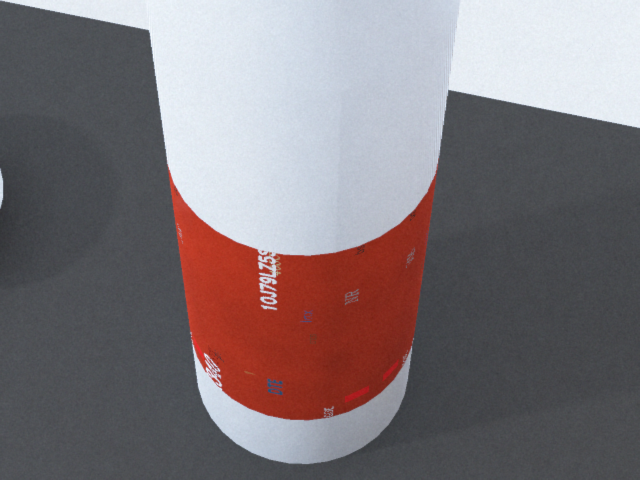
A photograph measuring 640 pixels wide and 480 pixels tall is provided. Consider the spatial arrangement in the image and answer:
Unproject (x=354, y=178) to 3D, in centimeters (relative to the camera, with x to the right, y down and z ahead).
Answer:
(1.0, -1.7, 39.2)

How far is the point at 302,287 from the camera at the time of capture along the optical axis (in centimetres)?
43.7

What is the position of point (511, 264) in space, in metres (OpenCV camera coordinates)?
(0.084, 0.011, 0.604)

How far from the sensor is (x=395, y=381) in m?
0.532

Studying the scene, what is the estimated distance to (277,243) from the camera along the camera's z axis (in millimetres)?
417

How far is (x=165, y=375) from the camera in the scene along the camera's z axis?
1.877ft

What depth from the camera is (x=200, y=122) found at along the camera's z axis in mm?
383

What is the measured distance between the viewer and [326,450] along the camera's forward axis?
54.3 cm

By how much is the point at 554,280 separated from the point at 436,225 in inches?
2.26

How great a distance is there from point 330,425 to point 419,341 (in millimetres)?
74

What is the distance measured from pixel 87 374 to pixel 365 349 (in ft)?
0.471

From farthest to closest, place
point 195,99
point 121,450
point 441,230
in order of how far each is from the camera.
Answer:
point 441,230, point 121,450, point 195,99

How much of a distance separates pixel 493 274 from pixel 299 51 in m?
0.270

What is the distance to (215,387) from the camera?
1.733 ft

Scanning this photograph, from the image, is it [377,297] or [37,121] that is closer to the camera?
[377,297]

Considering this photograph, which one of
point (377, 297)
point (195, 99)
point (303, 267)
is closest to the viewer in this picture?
point (195, 99)

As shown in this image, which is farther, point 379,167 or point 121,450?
point 121,450

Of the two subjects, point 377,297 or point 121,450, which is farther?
point 121,450

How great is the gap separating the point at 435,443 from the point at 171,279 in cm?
13.5

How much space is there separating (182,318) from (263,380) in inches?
3.97

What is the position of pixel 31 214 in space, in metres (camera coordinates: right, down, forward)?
(-0.128, -0.011, 0.615)

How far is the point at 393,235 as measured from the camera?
16.97 inches

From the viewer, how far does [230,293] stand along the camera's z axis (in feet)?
1.488
